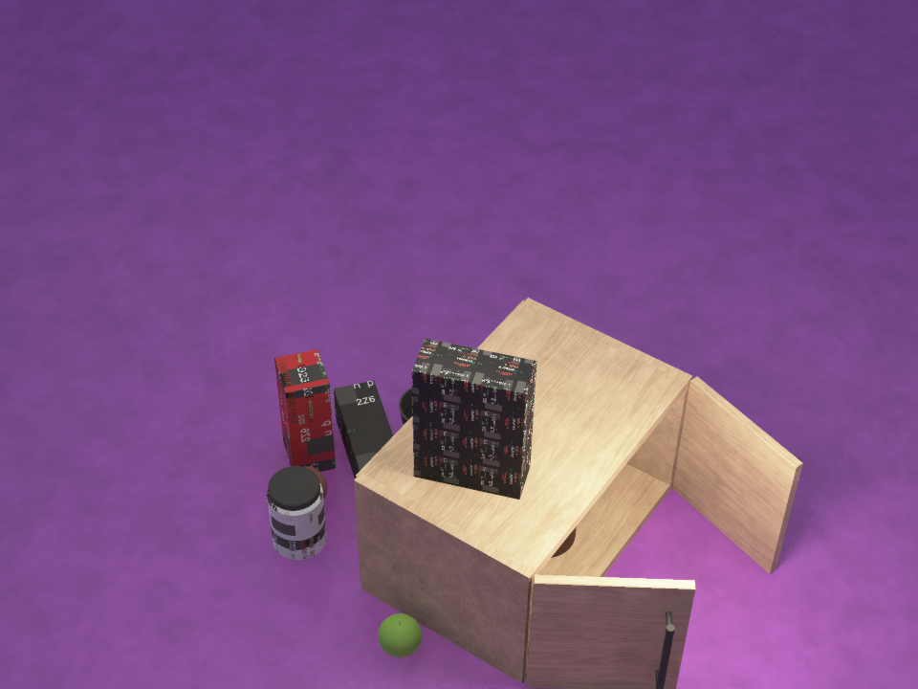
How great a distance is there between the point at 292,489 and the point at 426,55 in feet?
4.191

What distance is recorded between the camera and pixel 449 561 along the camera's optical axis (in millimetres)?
2139

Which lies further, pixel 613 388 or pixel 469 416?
pixel 613 388

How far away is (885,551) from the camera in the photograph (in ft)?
7.852

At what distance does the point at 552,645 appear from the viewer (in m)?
2.142

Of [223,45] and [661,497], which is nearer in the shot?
[661,497]

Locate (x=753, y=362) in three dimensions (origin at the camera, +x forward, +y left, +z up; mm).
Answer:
(2668, -496, -30)

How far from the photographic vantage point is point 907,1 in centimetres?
342.7

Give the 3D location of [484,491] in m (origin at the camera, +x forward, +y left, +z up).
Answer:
(2.144, -0.034, -0.199)

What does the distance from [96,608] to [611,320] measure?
0.996 m

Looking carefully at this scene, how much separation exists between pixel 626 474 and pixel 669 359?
0.924 feet

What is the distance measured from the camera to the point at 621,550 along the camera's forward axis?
2377 millimetres

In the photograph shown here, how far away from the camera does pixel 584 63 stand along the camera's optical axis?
325.8 cm

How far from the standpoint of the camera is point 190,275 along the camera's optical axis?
2805 mm

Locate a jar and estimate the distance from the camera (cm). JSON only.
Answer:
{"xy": [296, 513], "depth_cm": 228.9}

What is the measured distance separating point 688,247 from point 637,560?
2.347 ft

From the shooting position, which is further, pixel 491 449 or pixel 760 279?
pixel 760 279

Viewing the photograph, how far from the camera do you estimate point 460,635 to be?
2247mm
